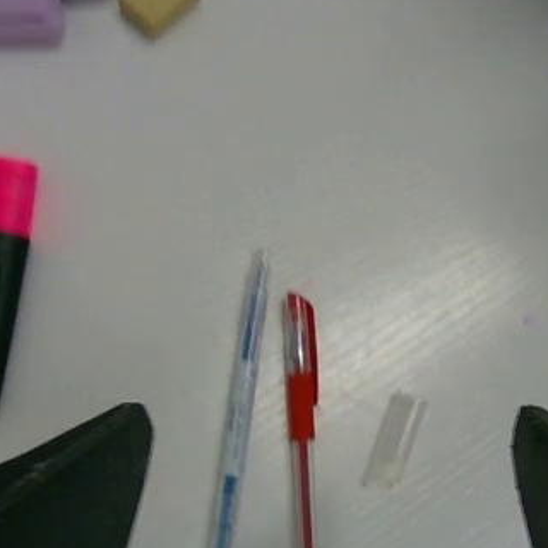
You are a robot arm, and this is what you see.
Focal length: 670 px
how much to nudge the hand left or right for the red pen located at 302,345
1.7 cm left, more or less.
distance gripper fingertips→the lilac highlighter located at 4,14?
My estimate: 25.5 cm.
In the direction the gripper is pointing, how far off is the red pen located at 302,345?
It's 10.4 cm.
